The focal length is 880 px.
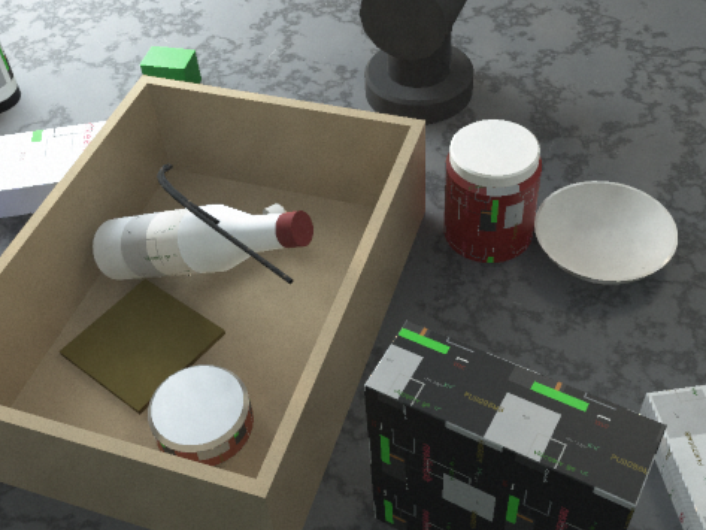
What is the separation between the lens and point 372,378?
560 millimetres

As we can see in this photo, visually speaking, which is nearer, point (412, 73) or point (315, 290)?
point (315, 290)

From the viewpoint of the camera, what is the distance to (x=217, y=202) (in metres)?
0.94

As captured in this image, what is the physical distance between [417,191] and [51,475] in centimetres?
41.6

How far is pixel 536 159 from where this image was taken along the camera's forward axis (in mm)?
791

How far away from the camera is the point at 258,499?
1.920 feet

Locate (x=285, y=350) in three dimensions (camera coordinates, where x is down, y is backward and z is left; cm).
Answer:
(7.8, -80.5, 6.1)

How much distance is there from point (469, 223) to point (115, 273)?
13.33 inches

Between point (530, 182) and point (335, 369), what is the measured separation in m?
0.26

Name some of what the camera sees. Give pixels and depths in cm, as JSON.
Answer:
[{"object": "bowl", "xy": [605, 232], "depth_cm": 87.8}, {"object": "box", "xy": [505, 466], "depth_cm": 53.7}]

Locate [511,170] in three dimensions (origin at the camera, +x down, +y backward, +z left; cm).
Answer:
(-8.3, -78.1, -13.9)

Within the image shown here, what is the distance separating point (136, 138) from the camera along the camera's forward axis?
895 mm

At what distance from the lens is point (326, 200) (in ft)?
3.06

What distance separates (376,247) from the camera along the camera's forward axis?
29.18 inches

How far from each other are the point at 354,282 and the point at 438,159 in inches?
12.34

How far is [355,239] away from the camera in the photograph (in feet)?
2.93
